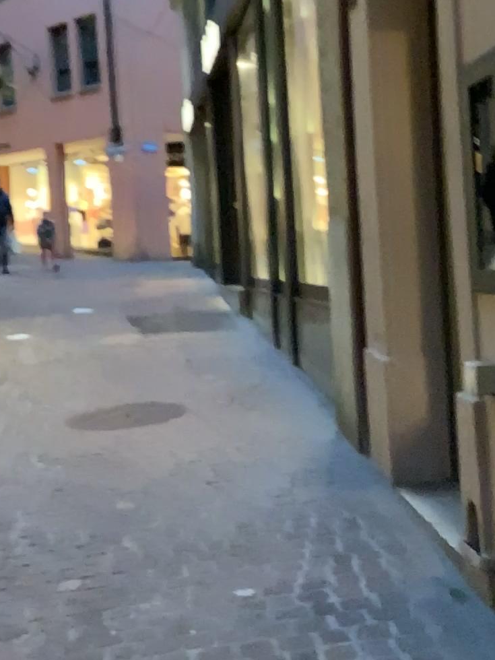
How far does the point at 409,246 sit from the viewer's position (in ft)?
14.7

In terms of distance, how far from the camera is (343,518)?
13.4 ft

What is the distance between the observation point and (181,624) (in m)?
3.23

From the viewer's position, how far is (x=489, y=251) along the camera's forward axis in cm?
284

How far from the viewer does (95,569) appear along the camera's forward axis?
3.80 meters

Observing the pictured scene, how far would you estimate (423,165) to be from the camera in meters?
4.22

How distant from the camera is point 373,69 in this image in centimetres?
446

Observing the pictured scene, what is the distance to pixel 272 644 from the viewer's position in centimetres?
302
